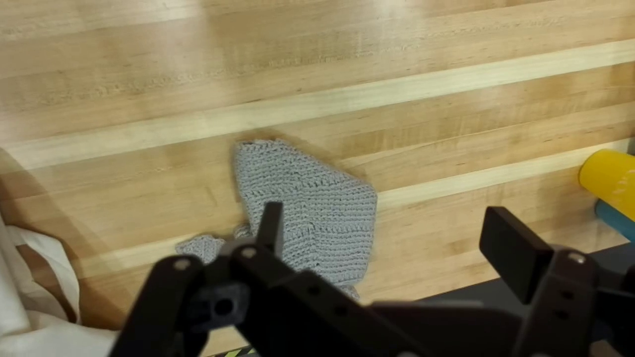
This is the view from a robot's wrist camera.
the grey knitted cloth at x=318, y=208 range from camera = 39 cm
camera depth of the wooden table at x=447, y=124 = 41 cm
which farther the surface at x=220, y=96 vs the surface at x=457, y=286 = the surface at x=457, y=286
